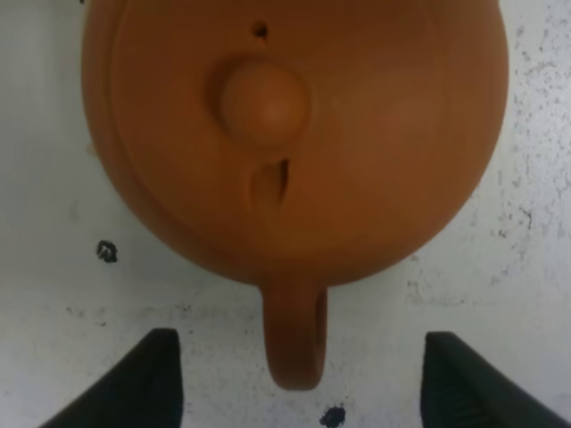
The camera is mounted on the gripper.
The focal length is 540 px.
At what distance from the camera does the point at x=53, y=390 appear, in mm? 204 millimetres
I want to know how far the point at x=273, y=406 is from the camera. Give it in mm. 190 millimetres
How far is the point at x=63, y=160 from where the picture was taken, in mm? 175 millimetres
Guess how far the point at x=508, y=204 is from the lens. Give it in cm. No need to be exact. 16 centimetres
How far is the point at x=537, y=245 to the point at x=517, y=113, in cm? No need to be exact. 4 centimetres
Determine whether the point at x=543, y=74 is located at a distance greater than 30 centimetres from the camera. No
